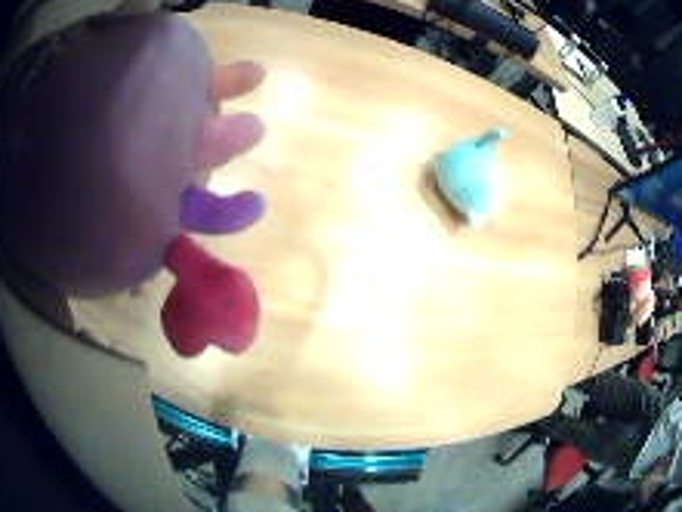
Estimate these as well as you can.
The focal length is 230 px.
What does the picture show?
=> A wide-angle view of a light wooden tabletop with a light blue object and a red object, a large purple shape at the left, and a cluttered room around it.
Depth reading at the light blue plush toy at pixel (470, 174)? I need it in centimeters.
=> 25.7
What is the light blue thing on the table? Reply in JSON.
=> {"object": "soft-looking toy"}
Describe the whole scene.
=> A light wooden table fills most of the wide-angle view, with a light blue toy-like object resting on it. A large purple shape with pink and purple finger-like parts comes in from the left, next to a red rounded object. Around the table are a cluttered desk, dark equipment and other items.
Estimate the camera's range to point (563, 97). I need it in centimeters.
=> 41.8
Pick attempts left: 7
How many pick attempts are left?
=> There are 7 pick attempts left.
